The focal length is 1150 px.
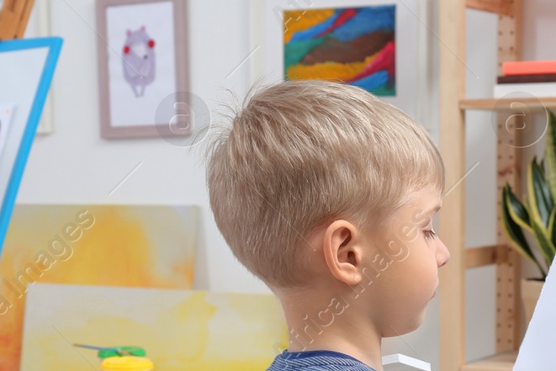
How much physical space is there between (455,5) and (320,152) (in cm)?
165

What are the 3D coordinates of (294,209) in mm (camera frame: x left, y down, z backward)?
(-15, 21, -1019)

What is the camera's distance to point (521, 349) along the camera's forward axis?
1.46 m

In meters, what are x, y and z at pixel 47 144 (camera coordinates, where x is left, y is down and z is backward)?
(0.70, -0.12, -3.58)

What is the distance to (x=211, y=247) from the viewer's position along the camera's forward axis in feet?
10.7

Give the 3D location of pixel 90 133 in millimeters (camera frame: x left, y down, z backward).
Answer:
(557, -152, -3509)

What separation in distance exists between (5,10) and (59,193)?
1.00 metres

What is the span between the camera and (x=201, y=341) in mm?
3072

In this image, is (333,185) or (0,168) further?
(0,168)

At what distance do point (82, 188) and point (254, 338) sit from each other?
834 millimetres

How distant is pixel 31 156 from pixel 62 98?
21 centimetres

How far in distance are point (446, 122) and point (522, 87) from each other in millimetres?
206

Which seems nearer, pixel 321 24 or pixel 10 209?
pixel 10 209

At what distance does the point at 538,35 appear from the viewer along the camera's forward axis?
282 centimetres

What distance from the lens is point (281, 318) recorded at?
293 centimetres

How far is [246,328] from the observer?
3006 mm

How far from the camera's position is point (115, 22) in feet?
11.3

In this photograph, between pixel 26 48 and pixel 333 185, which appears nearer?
pixel 333 185

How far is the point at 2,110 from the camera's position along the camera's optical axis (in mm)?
2622

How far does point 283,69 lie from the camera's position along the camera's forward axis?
10.3 ft

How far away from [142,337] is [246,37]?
873 millimetres

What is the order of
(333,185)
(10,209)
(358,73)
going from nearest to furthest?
(333,185), (10,209), (358,73)

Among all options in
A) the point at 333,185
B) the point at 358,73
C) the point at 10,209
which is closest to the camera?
the point at 333,185
